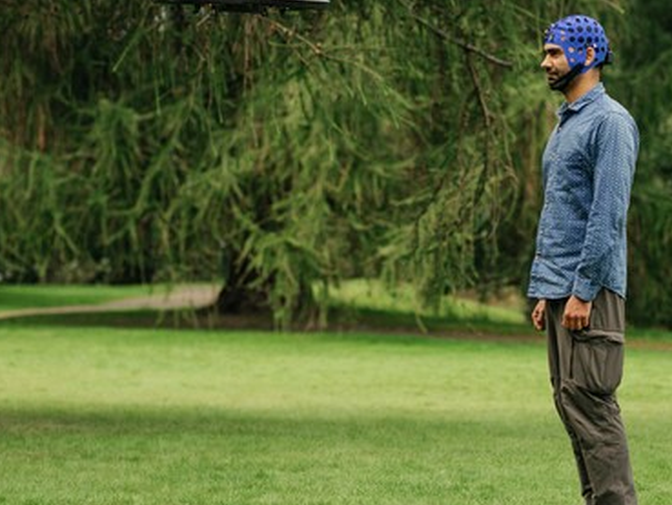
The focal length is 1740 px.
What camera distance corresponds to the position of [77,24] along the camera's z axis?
47.0 ft

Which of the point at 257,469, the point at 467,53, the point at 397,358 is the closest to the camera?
the point at 257,469

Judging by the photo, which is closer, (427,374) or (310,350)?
(427,374)

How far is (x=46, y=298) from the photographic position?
174 ft

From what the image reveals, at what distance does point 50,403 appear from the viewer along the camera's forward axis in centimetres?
1785

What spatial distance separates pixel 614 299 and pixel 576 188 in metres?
0.52

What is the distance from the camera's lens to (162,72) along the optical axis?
12.9 metres

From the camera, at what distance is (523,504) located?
877 cm

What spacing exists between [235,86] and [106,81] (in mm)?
9652

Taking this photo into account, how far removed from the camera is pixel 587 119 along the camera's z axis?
749 centimetres

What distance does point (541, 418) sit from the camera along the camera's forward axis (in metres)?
16.4

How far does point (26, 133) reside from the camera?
29.9 m

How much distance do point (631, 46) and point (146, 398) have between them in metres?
19.5

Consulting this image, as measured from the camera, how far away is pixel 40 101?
28.0 m

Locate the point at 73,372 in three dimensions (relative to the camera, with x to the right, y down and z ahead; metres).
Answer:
(-3.46, 1.59, 23.20)

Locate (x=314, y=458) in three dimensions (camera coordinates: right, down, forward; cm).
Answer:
(-14, 136, 1154)

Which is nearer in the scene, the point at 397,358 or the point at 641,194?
the point at 397,358

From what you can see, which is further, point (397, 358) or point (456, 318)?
point (456, 318)

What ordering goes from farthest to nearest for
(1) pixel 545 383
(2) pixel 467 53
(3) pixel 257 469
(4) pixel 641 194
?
1. (4) pixel 641 194
2. (1) pixel 545 383
3. (2) pixel 467 53
4. (3) pixel 257 469

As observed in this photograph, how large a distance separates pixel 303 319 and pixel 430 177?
59.4 feet

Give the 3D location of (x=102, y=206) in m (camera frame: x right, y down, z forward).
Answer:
(-3.90, -0.77, 29.32)

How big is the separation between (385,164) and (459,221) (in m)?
13.9

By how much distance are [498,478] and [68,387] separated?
36.9ft
